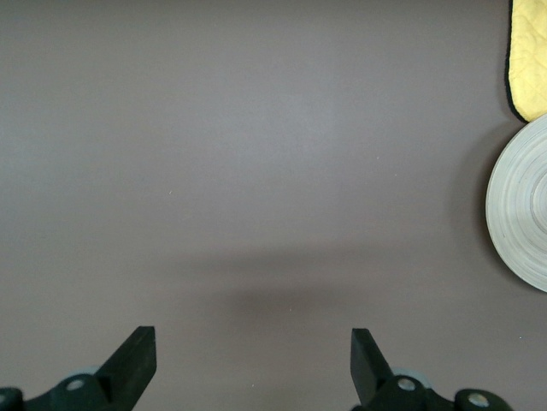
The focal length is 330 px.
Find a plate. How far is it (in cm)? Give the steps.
Pixel: (517, 186)
Edge pixels: (516, 134), (516, 274)
Apparent size = 274 − 134 = 140 px
Real size ≈ 21.5 cm
Distance = focal length × real size ÷ apparent size = 330 × 21.5 ÷ 140 = 50.7 cm
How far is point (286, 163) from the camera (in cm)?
53.2
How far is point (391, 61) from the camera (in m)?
0.516
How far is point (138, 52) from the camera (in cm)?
52.5
